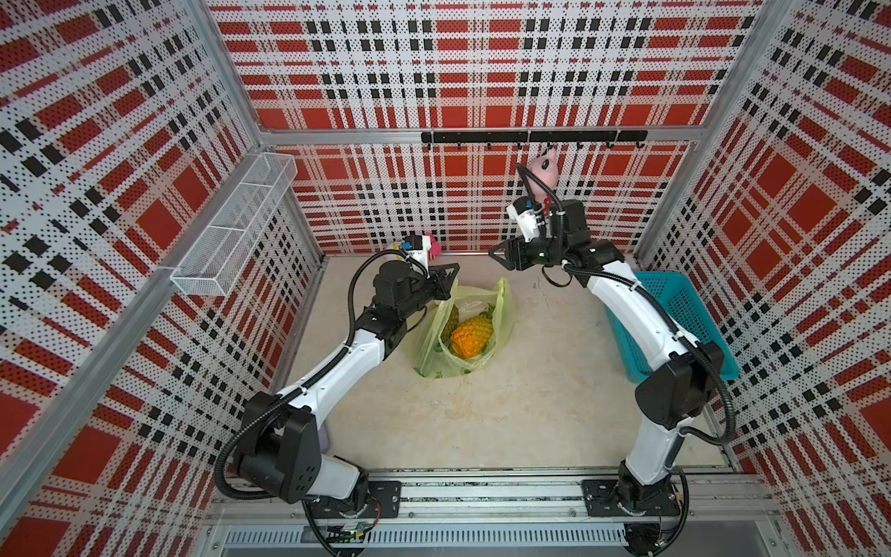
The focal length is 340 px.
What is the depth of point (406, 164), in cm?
100.6
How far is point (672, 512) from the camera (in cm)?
72.6
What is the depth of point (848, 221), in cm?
59.3
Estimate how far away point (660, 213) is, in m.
1.107
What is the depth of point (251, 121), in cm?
86.4
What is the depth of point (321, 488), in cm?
54.5
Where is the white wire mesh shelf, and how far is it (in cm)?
(214, 264), 69.8 cm
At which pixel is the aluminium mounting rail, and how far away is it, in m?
(441, 509), 0.748 m
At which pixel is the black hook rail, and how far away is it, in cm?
(548, 136), 90.3 cm
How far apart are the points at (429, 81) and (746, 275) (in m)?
0.893
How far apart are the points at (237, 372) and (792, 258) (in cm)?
127.0
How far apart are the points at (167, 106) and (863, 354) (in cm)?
132.7
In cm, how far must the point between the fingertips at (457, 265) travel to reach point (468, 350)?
25.1
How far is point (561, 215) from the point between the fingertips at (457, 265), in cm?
26.9
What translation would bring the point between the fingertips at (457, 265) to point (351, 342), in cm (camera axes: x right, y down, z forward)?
-17.0, 14.2, -22.9
